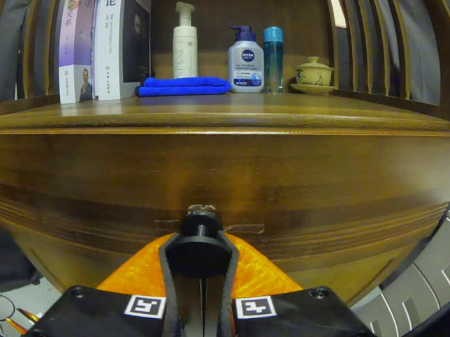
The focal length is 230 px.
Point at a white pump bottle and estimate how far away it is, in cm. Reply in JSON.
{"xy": [184, 42], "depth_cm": 35.2}
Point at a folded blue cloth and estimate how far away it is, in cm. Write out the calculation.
Location: (183, 86)
Edges: (138, 87), (229, 84)
Size in pixels = sqrt((229 - 138)^2 + (87 - 84)^2) = 91 px
Actual size ≈ 13.4 cm
Distance from the camera = focal length * actual size / size in pixels = 230 * 13.4 / 91 = 33.9 cm
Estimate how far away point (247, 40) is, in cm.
34.4
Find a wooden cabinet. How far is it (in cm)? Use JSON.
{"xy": [100, 165], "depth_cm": 15.3}
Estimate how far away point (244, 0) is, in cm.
40.1
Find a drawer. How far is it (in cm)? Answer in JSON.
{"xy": [310, 213], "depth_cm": 15.5}
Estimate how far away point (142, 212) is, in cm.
16.2
